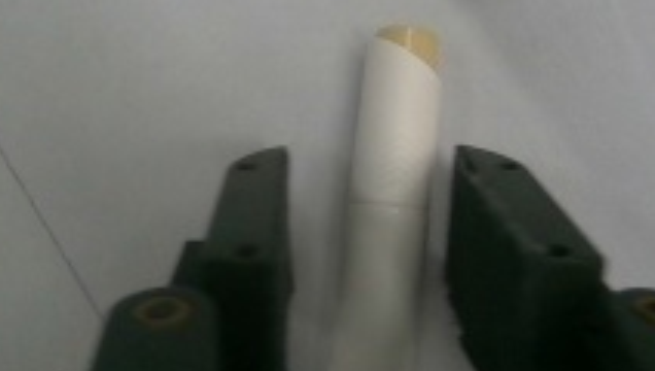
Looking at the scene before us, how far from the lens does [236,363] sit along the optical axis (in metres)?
0.073

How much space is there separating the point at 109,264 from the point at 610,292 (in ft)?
0.254

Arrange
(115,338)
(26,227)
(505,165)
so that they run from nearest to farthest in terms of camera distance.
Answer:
(115,338) < (505,165) < (26,227)

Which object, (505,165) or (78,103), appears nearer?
(505,165)

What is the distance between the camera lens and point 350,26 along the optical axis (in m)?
0.115

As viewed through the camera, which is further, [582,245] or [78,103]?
[78,103]

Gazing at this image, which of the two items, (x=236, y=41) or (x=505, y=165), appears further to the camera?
(x=236, y=41)

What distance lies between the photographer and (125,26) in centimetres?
11.5

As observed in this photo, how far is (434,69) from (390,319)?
40 mm

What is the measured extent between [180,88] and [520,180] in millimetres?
59

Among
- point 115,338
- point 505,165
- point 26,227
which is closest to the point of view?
point 115,338

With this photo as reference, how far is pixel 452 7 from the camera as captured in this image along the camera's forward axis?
116 mm

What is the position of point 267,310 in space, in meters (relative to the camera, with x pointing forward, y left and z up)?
(0.071, 0.006, -0.013)

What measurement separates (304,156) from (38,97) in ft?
0.154

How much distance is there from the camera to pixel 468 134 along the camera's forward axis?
0.114 m

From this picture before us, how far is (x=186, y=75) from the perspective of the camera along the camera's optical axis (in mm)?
114

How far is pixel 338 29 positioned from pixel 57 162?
0.174ft

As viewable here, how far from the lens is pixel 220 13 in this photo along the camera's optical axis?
0.115m

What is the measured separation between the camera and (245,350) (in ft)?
0.237

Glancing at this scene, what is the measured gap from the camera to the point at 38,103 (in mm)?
114

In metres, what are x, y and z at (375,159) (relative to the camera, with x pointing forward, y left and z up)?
(0.105, -0.007, 0.004)

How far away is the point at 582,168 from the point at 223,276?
0.071m

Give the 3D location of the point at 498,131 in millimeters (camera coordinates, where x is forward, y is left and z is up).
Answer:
(114, -29, 9)
